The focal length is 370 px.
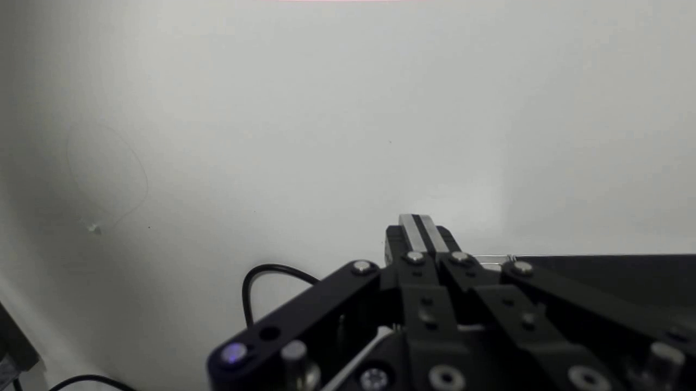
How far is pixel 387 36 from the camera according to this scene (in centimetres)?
25.6

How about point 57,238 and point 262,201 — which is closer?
point 262,201

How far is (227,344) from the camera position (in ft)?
0.28

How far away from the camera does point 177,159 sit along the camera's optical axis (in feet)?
1.09

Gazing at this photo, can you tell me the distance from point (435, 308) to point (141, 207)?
13.76 inches

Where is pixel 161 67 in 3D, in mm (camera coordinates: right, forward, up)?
(-143, 296, 101)

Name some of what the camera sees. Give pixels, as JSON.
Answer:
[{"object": "black cable", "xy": [272, 267]}]

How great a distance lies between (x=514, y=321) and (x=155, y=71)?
0.31 meters

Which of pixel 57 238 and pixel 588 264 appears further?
pixel 57 238

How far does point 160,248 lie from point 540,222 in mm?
359

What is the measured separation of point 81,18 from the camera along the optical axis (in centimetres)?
29.0

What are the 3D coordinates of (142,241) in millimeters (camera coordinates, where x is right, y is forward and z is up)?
(-206, 384, -48)

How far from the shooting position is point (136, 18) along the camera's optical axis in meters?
0.28

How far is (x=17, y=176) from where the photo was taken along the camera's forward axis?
374 millimetres

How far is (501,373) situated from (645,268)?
25.8 cm

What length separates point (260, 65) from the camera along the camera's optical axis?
281 millimetres

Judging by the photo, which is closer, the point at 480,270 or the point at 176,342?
the point at 480,270

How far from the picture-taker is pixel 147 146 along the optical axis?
0.33 metres
